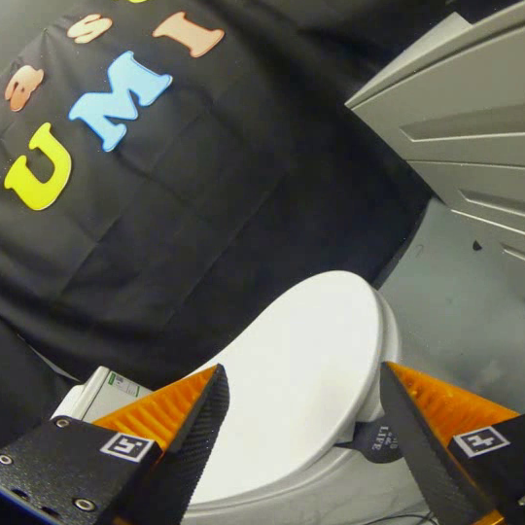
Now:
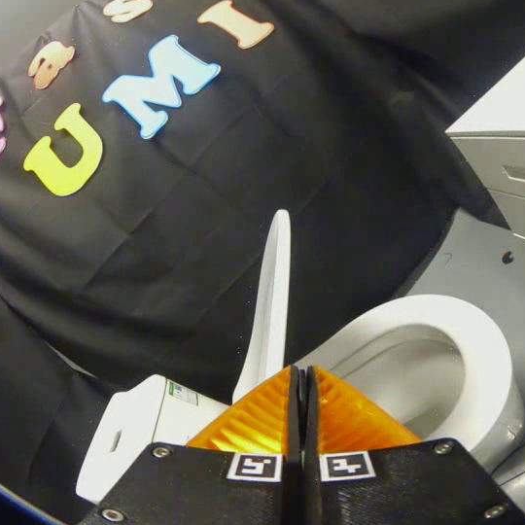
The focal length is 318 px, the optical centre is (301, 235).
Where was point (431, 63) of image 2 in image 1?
[375, 51]
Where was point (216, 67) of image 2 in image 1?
[168, 78]
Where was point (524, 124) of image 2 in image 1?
[395, 73]
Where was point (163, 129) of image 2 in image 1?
[123, 141]
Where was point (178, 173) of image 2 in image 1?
[138, 181]
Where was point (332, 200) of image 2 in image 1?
[289, 198]
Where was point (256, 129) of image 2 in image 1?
[209, 134]
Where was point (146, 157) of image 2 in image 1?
[109, 169]
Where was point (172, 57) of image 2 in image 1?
[128, 72]
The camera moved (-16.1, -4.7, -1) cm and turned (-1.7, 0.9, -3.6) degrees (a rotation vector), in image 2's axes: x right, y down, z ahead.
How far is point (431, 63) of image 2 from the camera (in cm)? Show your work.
In image 1: (375, 51)
Lens distortion: too large to triangulate
Estimated depth ~ 87.5 cm
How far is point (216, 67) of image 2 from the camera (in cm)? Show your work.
In image 1: (168, 78)
Lens distortion: too large to triangulate
Estimated depth ~ 98.7 cm
